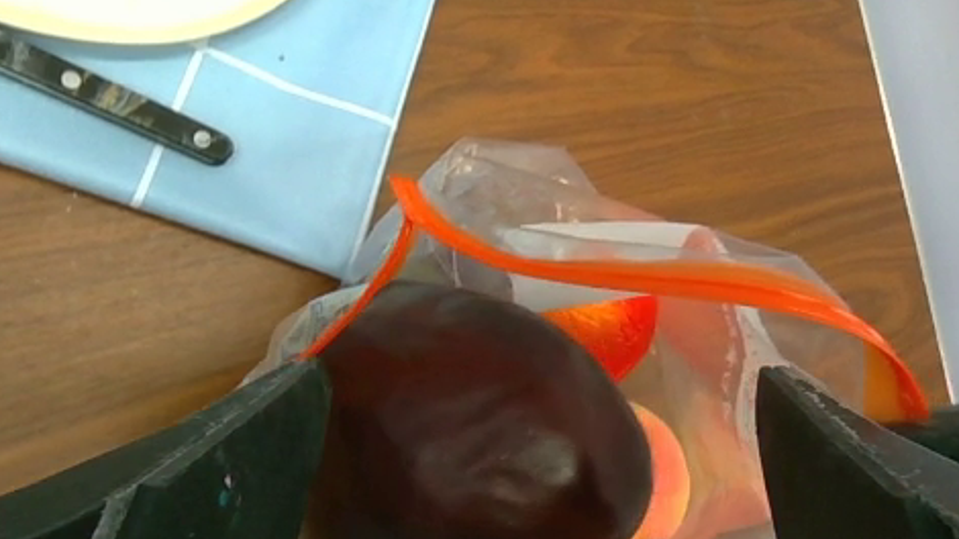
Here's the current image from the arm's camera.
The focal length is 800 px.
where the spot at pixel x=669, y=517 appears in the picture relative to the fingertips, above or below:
Below.
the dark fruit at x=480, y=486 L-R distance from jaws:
Left: 1.1 cm.
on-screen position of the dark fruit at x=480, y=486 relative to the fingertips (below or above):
Below.
